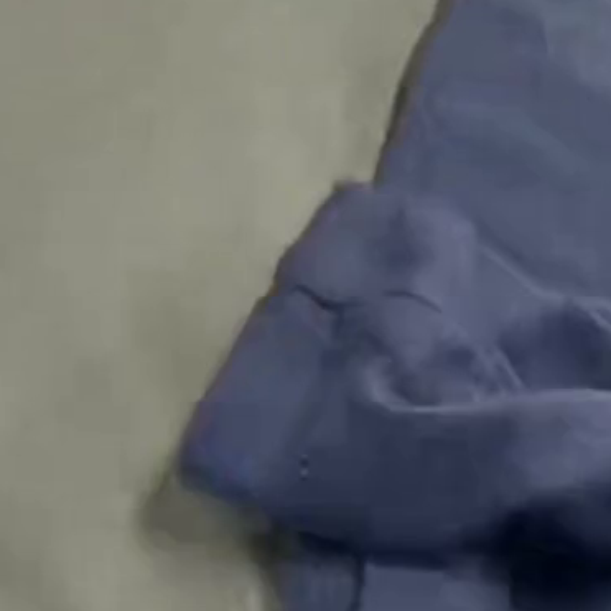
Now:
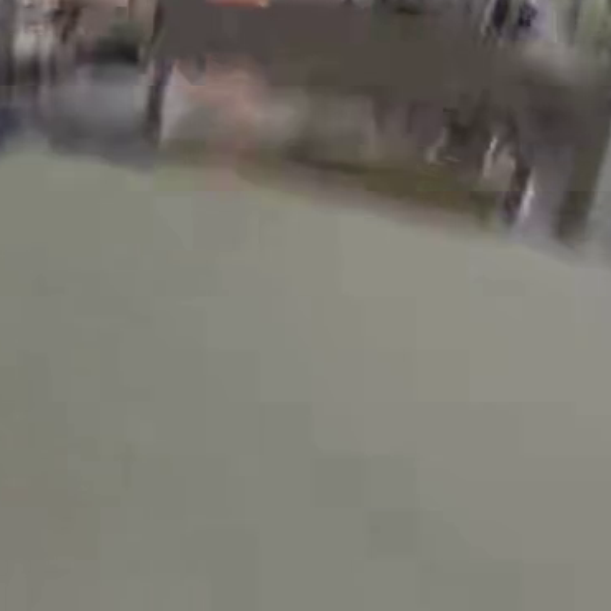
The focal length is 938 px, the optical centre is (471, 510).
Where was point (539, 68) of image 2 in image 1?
out of view
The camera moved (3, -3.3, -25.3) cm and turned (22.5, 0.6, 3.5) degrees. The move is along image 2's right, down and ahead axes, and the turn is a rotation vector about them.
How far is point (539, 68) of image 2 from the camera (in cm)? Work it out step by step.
Match in image 1: out of view, so can't triangulate
Depth by eye ≈ 152.9 cm
